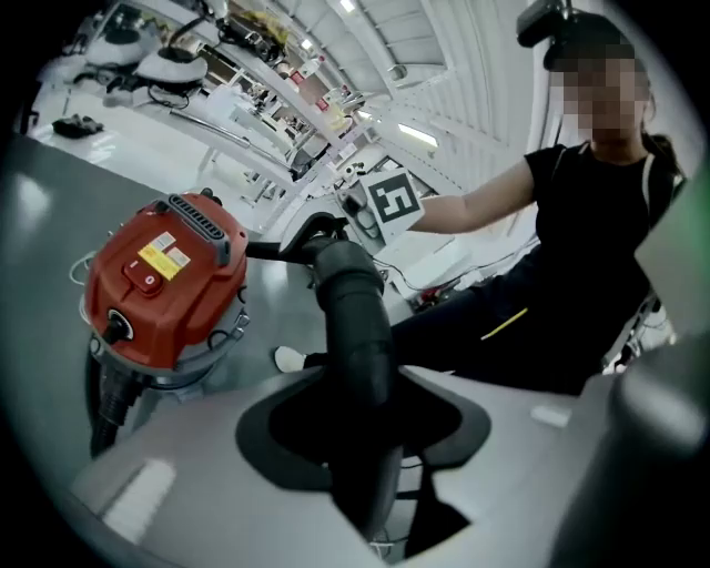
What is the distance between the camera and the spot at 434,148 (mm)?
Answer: Around 2663 mm.
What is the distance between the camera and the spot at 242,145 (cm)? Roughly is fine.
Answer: Roughly 60 cm.
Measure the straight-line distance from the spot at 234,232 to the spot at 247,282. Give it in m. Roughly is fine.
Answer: The distance is about 0.55 m.
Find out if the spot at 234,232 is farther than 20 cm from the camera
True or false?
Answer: True.
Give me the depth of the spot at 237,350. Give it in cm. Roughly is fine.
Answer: I'd estimate 50 cm.
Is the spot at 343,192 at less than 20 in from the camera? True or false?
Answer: True.
